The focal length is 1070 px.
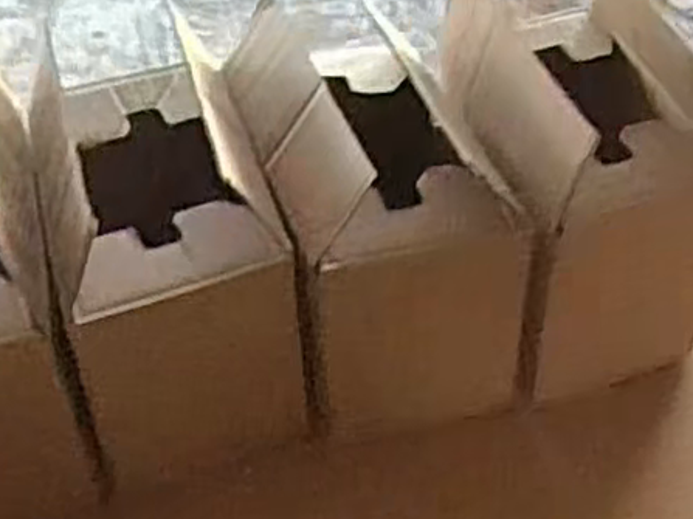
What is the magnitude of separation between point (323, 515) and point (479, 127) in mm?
285

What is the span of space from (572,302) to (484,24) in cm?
19.4

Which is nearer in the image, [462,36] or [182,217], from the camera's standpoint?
[182,217]

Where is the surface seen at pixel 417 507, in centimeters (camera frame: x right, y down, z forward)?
(4.9, 17.1, 73.3)

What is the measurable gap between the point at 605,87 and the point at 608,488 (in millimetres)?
289

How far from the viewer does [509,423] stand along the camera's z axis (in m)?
0.73

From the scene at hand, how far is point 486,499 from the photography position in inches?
28.71

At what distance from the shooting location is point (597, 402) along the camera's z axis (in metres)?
0.73

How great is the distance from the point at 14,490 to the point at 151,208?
197 millimetres

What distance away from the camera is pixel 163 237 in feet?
2.06

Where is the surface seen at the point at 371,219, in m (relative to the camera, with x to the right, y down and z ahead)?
(0.015, -0.024, 0.639)

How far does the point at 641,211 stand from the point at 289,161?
0.744ft

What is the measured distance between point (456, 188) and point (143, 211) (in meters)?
0.19

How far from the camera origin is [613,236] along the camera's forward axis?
0.69m

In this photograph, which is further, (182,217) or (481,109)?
(481,109)

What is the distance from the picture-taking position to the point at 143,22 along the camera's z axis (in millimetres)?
2876

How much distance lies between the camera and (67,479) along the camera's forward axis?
2.268 ft

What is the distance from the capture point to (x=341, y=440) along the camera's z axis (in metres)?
0.74

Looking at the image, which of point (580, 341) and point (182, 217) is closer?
point (182, 217)

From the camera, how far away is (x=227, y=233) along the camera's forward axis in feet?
2.06

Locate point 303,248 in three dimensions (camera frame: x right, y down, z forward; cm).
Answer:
(-2.5, -0.6, 62.2)
